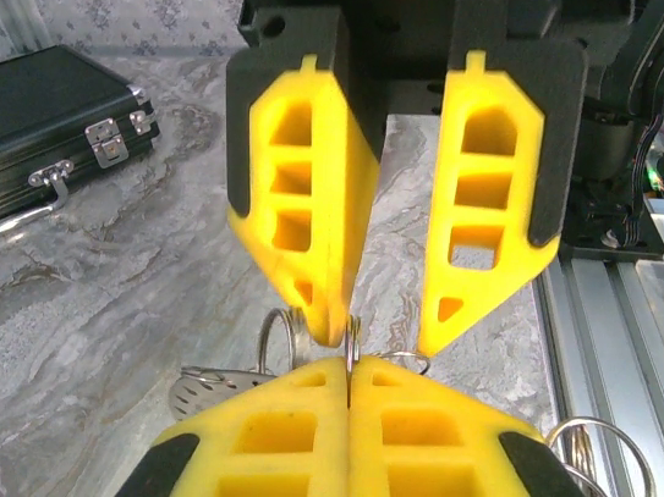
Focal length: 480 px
hmm, the black latched case at 34,123... left of my hand or right?
left
Looking down the gripper's axis, how far ahead of the tips is the black latched case at 34,123 in cm? Roughly is fine.
31 centimeters
